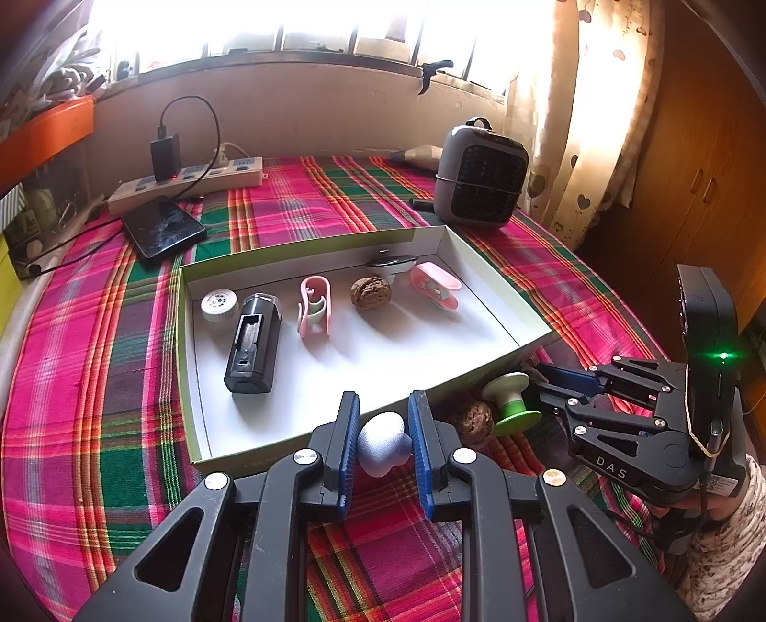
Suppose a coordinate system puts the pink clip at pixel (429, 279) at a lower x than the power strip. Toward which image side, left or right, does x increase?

left

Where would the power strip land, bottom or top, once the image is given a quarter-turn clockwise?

top

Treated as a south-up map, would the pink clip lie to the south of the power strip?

no

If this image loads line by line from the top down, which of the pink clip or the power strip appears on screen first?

the power strip

